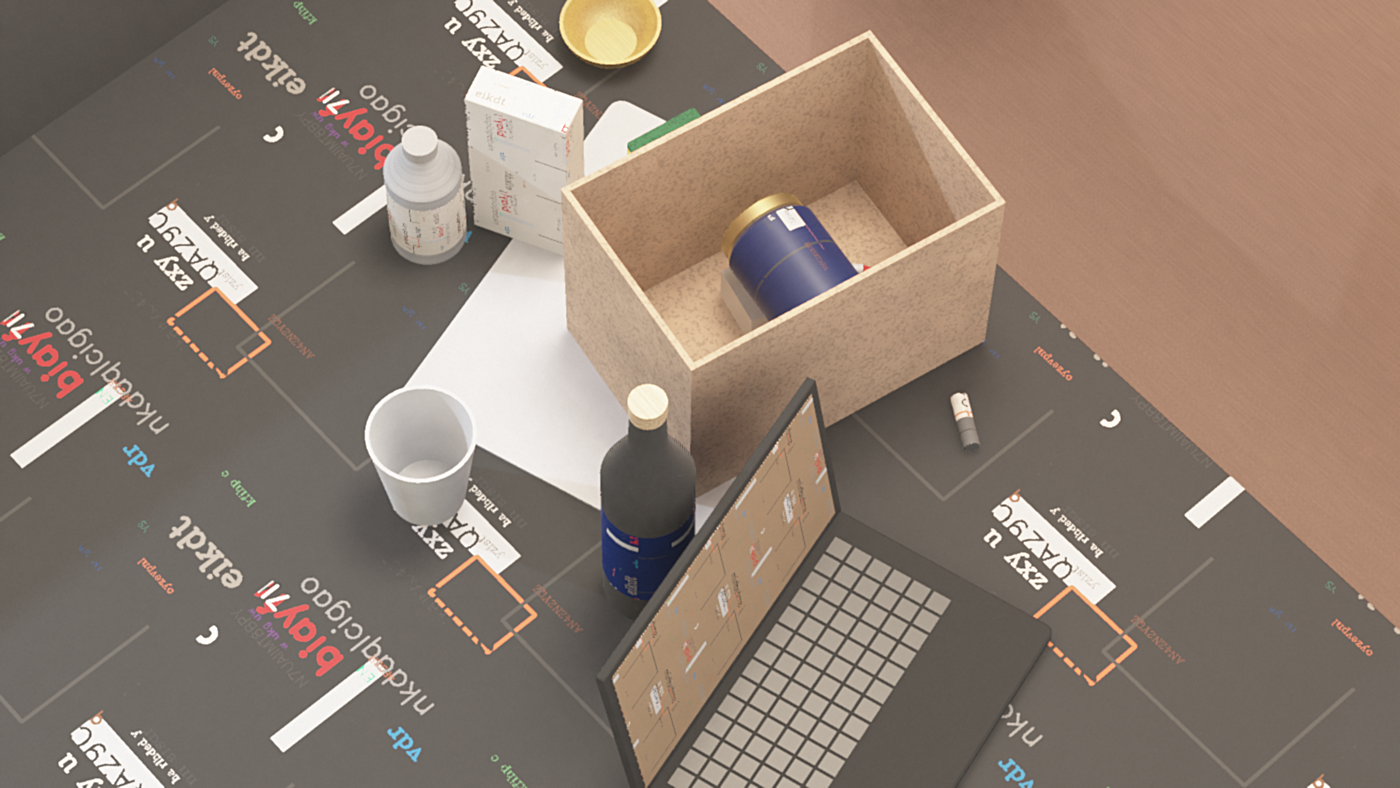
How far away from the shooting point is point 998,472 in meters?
3.106

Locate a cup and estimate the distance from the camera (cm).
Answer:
(423, 451), 309.2 cm

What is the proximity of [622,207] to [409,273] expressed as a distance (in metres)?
0.246

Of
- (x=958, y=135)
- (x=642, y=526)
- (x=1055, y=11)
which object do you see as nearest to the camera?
(x=642, y=526)

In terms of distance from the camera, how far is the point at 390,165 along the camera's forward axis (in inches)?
122.93

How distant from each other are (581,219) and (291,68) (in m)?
0.459

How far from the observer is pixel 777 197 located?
3.093 meters

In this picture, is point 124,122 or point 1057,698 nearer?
point 1057,698

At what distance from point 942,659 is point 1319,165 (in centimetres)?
60.1

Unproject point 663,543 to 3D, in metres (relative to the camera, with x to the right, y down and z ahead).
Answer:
(-0.029, 0.119, 2.912)

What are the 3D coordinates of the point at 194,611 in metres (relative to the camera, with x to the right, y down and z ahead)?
(-0.417, 0.180, 3.033)

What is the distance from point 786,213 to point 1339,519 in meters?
0.831

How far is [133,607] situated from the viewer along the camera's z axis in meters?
3.034

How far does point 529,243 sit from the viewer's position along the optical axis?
10.531 ft

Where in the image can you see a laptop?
(810,644)

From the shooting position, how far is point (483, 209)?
319.2cm

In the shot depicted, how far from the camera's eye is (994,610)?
3028 mm

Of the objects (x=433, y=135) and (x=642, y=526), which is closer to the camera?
(x=642, y=526)

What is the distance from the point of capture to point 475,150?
10.216 feet
